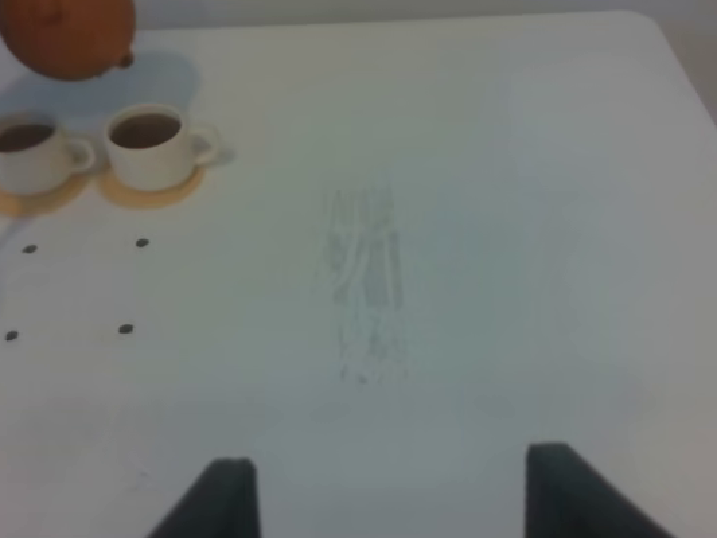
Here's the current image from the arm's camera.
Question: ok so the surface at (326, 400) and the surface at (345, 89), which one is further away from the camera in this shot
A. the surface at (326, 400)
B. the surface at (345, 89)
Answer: B.

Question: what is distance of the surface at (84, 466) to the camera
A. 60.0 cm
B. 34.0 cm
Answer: B.

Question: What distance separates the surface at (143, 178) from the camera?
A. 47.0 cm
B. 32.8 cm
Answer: A.

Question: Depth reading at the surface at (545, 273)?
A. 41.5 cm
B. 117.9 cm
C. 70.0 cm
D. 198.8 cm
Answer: A.

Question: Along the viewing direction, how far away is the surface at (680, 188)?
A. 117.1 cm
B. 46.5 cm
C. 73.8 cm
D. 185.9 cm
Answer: B.

